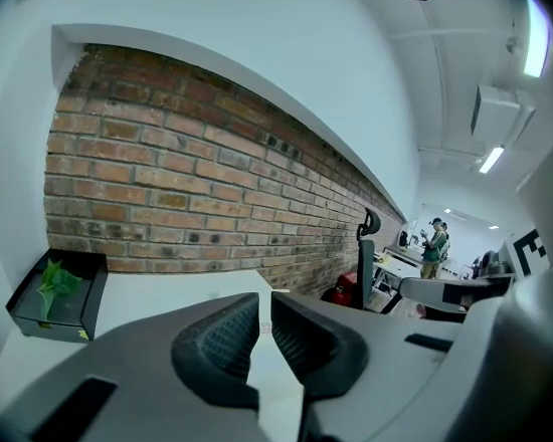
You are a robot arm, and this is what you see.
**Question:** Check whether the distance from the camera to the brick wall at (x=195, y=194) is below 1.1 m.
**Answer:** yes

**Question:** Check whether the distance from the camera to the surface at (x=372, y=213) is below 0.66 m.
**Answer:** no

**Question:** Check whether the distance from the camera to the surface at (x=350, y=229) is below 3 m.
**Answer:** yes

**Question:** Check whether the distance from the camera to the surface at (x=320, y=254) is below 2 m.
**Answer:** yes

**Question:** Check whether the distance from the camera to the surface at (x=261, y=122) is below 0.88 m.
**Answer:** yes

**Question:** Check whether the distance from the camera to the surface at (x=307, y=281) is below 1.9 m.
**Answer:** yes

